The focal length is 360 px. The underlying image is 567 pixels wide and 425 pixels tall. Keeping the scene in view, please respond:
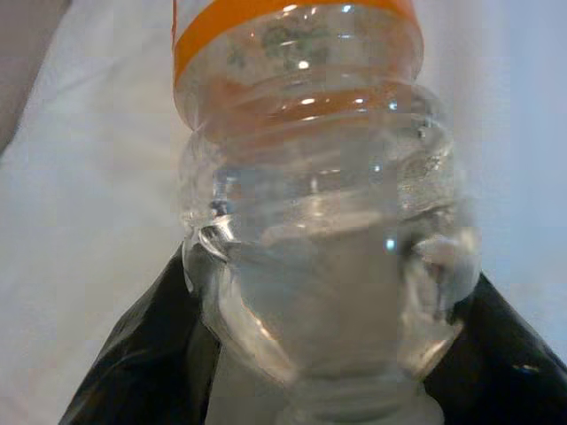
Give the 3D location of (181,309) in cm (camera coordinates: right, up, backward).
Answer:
(-1.9, -1.8, -6.5)

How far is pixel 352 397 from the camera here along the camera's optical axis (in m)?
0.064

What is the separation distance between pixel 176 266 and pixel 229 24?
0.048 m

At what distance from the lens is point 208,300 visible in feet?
0.218

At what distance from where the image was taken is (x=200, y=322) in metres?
0.065

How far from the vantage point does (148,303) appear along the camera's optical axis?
67mm

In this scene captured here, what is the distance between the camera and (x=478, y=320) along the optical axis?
0.063 m

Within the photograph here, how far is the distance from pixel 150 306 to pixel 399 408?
0.049 m

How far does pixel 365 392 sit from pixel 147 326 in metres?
0.040

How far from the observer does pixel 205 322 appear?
0.067 meters

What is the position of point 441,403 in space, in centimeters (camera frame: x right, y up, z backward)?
(2.8, -3.5, -6.6)

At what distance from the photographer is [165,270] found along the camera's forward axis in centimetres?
7.3

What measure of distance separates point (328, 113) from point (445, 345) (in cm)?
4.6

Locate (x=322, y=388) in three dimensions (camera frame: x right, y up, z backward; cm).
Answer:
(0.6, -3.1, -6.4)

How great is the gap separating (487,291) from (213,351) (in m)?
0.054

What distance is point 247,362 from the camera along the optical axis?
0.069 m

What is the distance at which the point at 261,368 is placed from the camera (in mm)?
67
